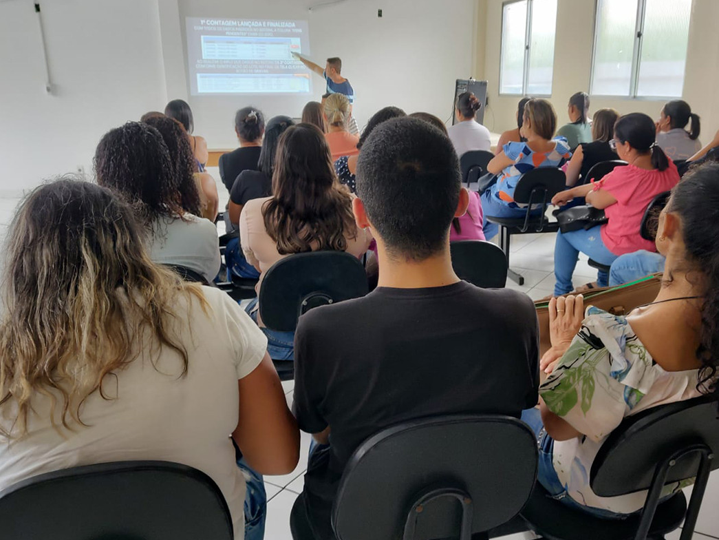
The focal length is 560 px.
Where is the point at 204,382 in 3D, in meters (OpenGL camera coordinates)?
(-0.25, -0.18, -0.91)

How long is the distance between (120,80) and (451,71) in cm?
470

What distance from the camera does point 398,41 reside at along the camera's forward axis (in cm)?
837

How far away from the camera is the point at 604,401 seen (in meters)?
0.99

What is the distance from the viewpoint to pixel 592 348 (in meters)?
1.01

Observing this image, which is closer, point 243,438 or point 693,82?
point 243,438

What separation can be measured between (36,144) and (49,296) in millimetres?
7587

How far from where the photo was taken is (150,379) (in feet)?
2.85

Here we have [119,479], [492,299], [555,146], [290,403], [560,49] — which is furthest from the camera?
[560,49]

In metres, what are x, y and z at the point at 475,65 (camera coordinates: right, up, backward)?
(1.80, 3.15, -8.69)

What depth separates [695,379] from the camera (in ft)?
3.33

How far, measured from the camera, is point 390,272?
0.99 meters

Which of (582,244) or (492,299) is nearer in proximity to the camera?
(492,299)

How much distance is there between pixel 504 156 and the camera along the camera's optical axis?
3.65m

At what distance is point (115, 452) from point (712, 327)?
101cm

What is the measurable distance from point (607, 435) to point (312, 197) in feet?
4.13

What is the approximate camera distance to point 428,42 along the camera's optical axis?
27.9 feet

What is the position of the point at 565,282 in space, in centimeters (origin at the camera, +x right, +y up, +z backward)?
(125, -8, -336)

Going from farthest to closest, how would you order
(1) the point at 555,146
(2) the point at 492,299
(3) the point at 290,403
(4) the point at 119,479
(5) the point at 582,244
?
1. (1) the point at 555,146
2. (5) the point at 582,244
3. (3) the point at 290,403
4. (2) the point at 492,299
5. (4) the point at 119,479

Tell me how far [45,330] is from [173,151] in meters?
1.47

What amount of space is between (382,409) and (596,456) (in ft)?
1.35

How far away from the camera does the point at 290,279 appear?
1.74m

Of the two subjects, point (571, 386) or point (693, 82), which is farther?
point (693, 82)
